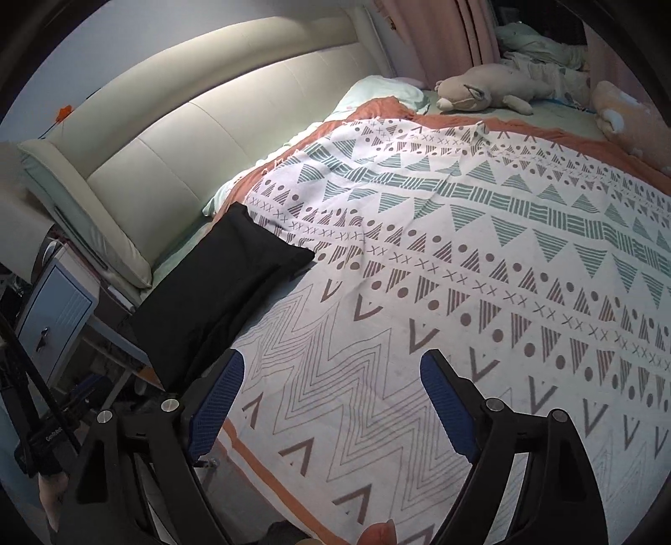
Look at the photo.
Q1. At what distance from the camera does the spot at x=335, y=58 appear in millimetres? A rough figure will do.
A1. 1082

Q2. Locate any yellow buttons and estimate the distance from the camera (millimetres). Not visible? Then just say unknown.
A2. unknown

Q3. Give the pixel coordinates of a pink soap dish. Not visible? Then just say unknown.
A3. unknown

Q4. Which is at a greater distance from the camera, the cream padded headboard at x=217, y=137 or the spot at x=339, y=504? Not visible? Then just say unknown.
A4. cream padded headboard at x=217, y=137

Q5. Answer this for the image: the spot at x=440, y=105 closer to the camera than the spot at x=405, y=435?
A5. nope

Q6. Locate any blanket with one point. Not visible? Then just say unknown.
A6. x=461, y=273

